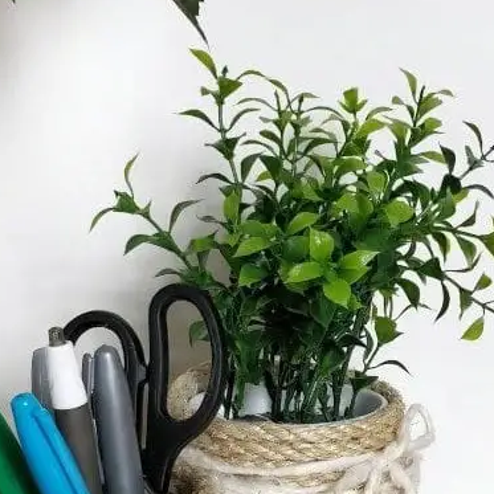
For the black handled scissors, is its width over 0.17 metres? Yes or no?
no
